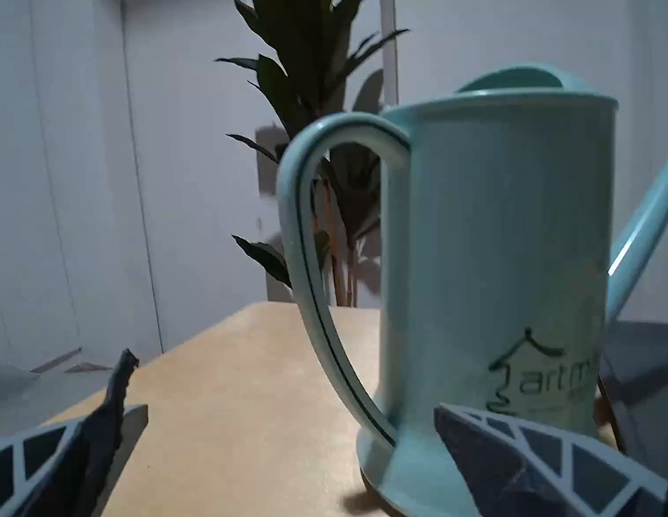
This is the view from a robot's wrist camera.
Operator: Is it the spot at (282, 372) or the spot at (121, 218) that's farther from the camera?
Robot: The spot at (121, 218).
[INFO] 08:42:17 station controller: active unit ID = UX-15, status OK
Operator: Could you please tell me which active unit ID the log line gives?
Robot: UX-15
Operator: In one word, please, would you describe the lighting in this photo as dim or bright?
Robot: Dim
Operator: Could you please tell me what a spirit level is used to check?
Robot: Whether a surface is level or plumb
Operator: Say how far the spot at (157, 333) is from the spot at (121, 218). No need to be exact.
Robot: Around 0.6 meters.
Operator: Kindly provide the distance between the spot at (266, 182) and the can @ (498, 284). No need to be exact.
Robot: Around 1.5 meters.
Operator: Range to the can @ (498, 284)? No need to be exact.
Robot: Around 0.2 meters.
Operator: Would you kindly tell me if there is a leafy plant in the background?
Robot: Yes, there is a leafy plant in the background.
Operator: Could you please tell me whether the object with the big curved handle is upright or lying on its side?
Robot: It is standing upright.
